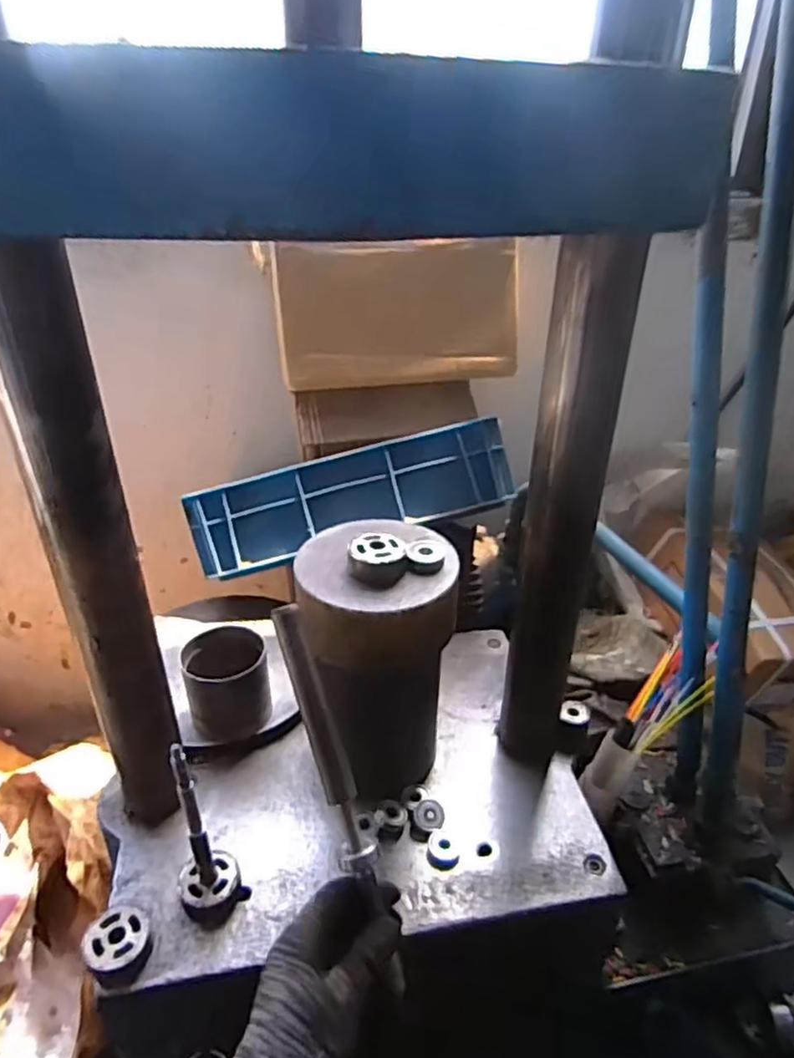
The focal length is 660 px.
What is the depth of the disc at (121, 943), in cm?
54.6
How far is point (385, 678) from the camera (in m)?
0.593
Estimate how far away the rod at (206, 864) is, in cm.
54.8
